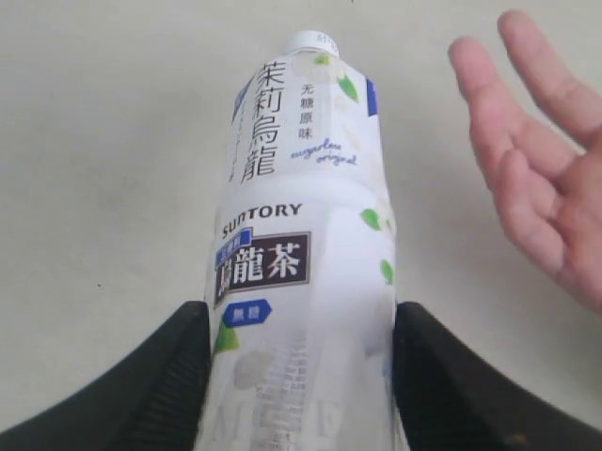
How far into the scene is the spot at pixel (265,219), counting from the camera (mm)? Answer: 119 mm
Could you estimate how far the spot at pixel (388,81) is from the camera (mm)? Answer: 326 mm
What is the distance between the white-labelled bottle @ (302,189) and the spot at pixel (18,415), measured point to point (mm)? Answer: 304 mm
how far the spot at pixel (265,219) from the spot at pixel (530,312)
Answer in mm. Answer: 212 mm
